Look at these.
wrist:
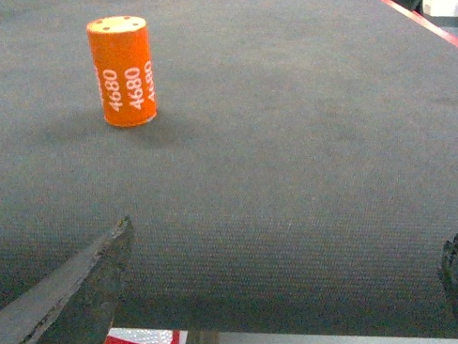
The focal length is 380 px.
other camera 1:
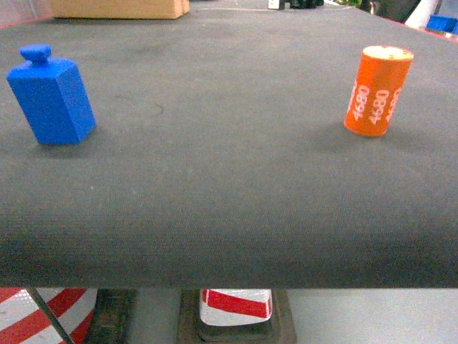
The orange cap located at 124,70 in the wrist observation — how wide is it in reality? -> Roughly 4.5 centimetres.
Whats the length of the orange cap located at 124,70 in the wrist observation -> Roughly 9.2 centimetres.
